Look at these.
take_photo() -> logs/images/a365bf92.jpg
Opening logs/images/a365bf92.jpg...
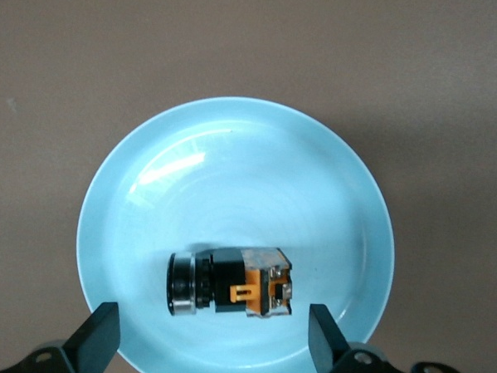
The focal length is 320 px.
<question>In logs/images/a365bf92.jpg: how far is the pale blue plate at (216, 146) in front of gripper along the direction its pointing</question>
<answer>Ignoring sideways offset, the pale blue plate at (216, 146) is ahead of the fingertips along the tool axis by 35 mm.</answer>
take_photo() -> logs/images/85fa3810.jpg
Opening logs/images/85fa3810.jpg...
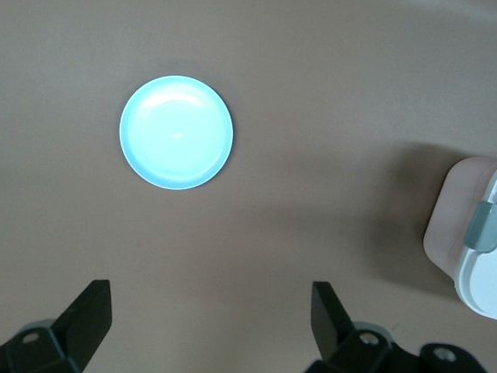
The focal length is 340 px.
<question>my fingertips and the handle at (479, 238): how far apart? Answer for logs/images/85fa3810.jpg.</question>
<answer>The separation between the fingertips and the handle at (479, 238) measures 431 mm.</answer>
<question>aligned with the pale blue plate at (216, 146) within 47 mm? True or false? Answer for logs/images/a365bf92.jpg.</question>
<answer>False</answer>
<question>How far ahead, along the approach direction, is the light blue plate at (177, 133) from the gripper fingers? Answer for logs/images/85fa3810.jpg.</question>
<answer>Depth-wise, along the approach, the light blue plate at (177, 133) lies in front of the fingers by 414 mm.</answer>
